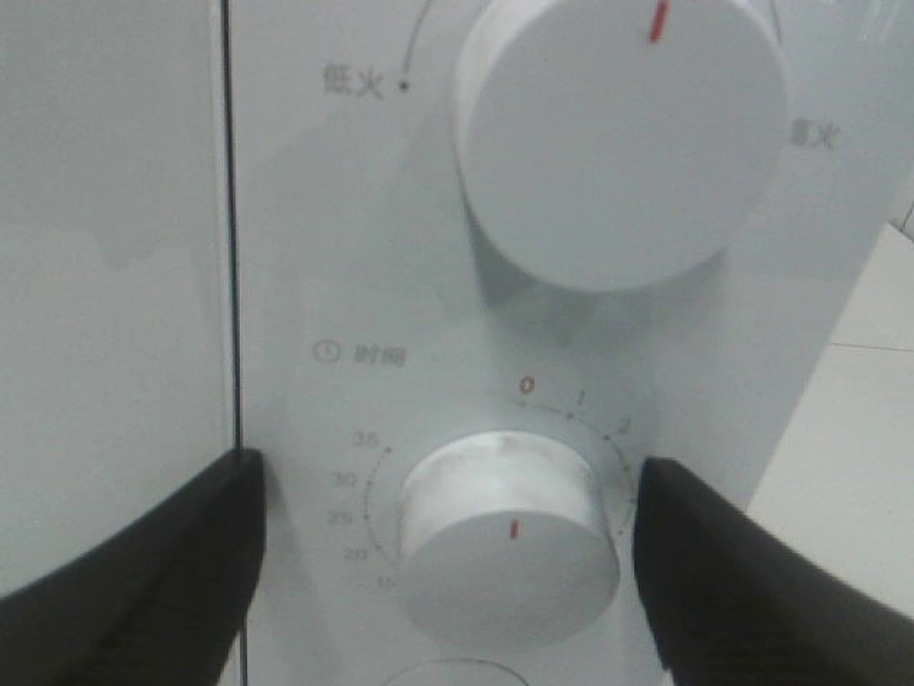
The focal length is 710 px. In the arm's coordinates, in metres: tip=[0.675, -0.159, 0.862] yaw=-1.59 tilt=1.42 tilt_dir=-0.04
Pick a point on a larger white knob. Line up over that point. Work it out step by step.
Larger white knob: at (621, 136)
Going straight down, the gripper lands at: (459, 502)
Error right in the image ≈ 0.006 m
Error up in the image ≈ -0.012 m (as if seen from straight overhead; perspective puts the point's pixel above the landing spot)
Image right, in the arm's axes = (cos(yaw), sin(yaw)) = (cos(-1.59), sin(-1.59)) = (-0.019, -1.000)
Image up, in the arm's axes = (-sin(yaw), cos(yaw)) = (1.000, -0.019)
Move = error right × image right + error up × image up = 0.006 × (-0.019, -1.000) + (-0.012) × (1.000, -0.019) = (-0.012, -0.006) m
Goal = tip + move = (0.675, -0.159) + (-0.012, -0.006) = (0.663, -0.165) m
Distance to move = √((-0.012)² + (-0.006)²) = 0.013 m
Lined up before moving (within 0.02 m)? 0.013 < 0.02, so yes
